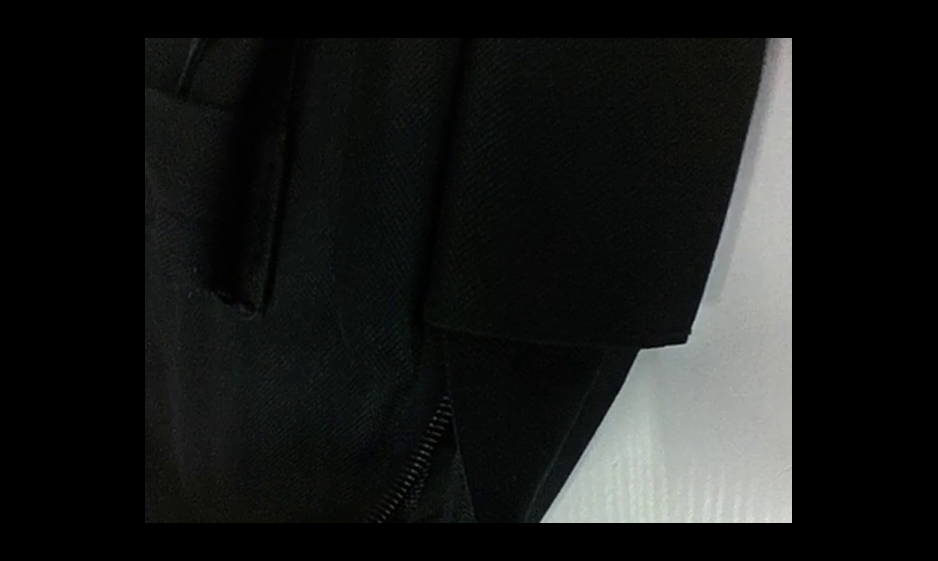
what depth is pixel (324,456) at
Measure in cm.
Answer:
~15.1 cm
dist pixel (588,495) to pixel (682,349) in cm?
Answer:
~6.3 cm
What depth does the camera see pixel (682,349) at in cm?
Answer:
~14.2 cm
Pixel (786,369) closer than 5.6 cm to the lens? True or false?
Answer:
False
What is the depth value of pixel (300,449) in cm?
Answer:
~15.4 cm
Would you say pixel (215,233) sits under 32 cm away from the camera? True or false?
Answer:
True
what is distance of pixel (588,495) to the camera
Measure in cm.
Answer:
~16.4 cm
